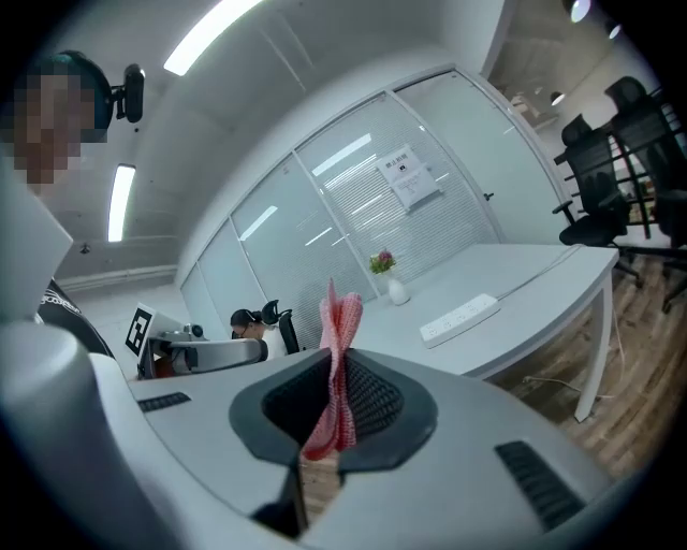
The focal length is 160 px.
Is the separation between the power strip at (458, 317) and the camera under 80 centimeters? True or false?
true
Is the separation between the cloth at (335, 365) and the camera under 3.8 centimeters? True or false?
false
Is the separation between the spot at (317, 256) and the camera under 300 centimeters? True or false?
true
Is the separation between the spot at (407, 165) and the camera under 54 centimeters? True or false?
false
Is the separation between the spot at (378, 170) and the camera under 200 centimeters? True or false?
true
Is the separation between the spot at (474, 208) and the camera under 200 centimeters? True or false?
true
